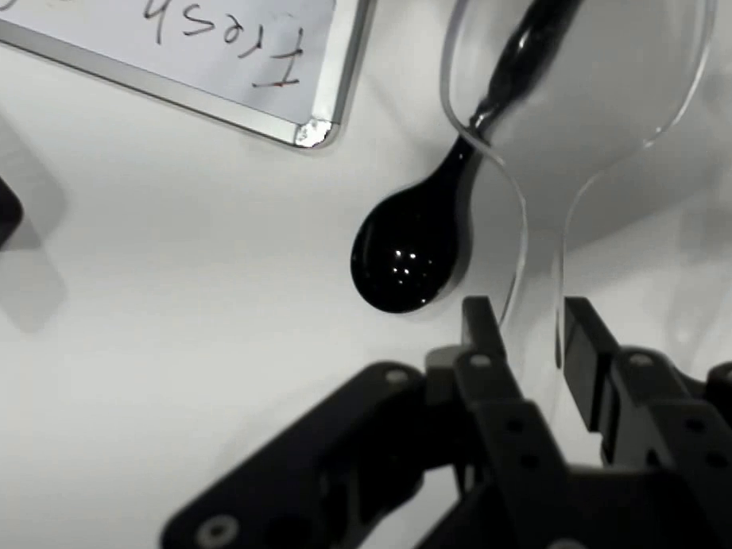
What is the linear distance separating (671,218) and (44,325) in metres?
0.417

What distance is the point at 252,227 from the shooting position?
1.188 feet

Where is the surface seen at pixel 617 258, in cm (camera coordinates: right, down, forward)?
(13.4, -0.8, 29.9)

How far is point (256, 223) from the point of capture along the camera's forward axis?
1.183ft

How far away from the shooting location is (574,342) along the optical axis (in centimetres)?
14.9

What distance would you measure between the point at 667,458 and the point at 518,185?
0.235 m

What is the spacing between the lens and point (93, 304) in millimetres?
418

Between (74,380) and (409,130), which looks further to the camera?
(74,380)

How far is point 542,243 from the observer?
1.018 ft

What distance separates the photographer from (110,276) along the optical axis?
0.408 metres

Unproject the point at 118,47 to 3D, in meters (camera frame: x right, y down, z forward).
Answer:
(-0.144, -0.133, 0.356)

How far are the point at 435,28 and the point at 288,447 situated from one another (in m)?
0.257

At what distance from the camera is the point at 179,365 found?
407 mm

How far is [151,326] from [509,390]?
33.9cm

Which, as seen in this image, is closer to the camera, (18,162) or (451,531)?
(451,531)

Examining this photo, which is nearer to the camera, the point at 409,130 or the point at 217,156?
the point at 409,130

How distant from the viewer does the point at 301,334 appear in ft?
1.212
